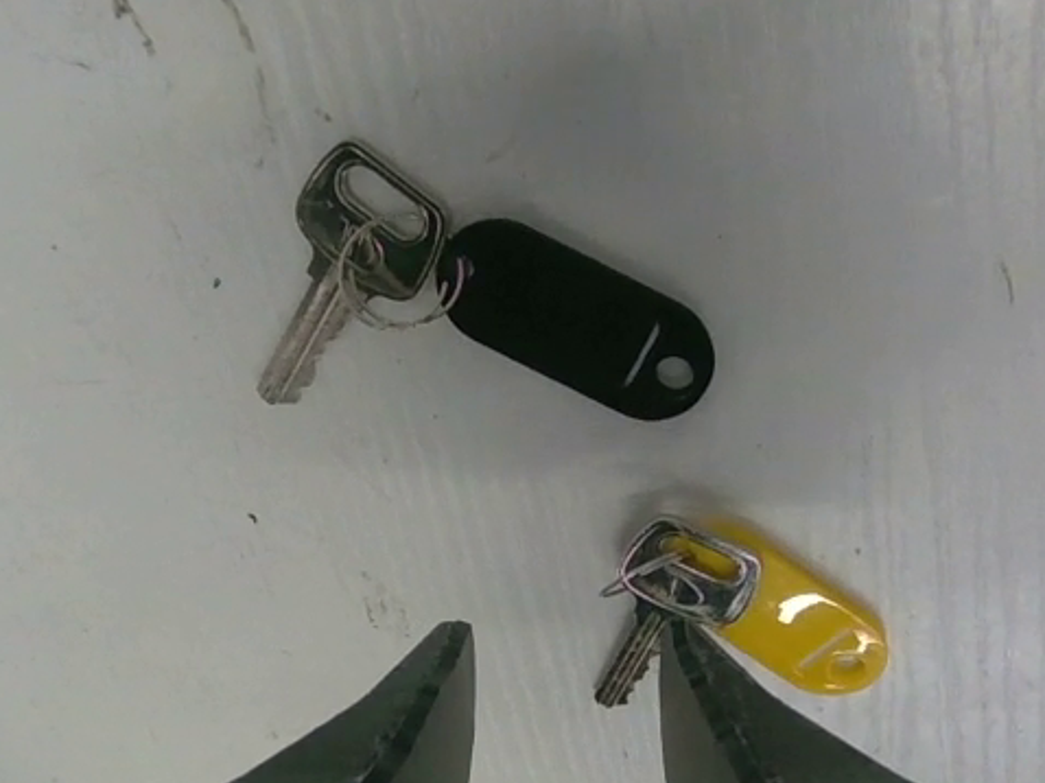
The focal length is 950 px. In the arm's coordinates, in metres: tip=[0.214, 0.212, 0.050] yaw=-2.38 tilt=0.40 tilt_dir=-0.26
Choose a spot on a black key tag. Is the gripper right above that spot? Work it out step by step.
Black key tag: at (521, 296)
Spot straight below the gripper: (607, 524)
Gap right in the image ≈ -0.014 m
Gap up in the image ≈ 0.044 m
Image right, in the arm's axes = (cos(yaw), sin(yaw)) = (cos(-2.38), sin(-2.38)) = (-0.724, -0.690)
Image up, in the arm's axes = (-sin(yaw), cos(yaw)) = (0.690, -0.724)
Move = gap right * image right + gap up * image up = -0.014 * (-0.724, -0.690) + 0.044 * (0.690, -0.724) = (0.040, -0.022) m
Target = tip + move = (0.214, 0.212) + (0.040, -0.022) = (0.254, 0.190) m
Distance to move = sqrt(0.040^2 + (-0.022)^2) = 0.046 m
Lined up (within 0.02 m)? 0.046 >= 0.02, so no
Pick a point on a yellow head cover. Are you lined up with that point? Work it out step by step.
Yellow head cover: at (764, 606)
Spot straight below the gripper: (607, 524)
Gap right in the image ≈ 0.030 m
Gap up in the image ≈ -0.013 m
Image right, in the arm's axes = (cos(yaw), sin(yaw)) = (cos(-2.38), sin(-2.38)) = (-0.724, -0.690)
Image up, in the arm's axes = (-sin(yaw), cos(yaw)) = (0.690, -0.724)
Move = gap right * image right + gap up * image up = 0.030 * (-0.724, -0.690) + (-0.013) * (0.690, -0.724) = (-0.031, -0.011) m
Target = tip + move = (0.214, 0.212) + (-0.031, -0.011) = (0.183, 0.201) m
Distance to move = sqrt((-0.031)^2 + (-0.011)^2) = 0.033 m
Lined up (within 0.02 m)? 0.033 >= 0.02, so no
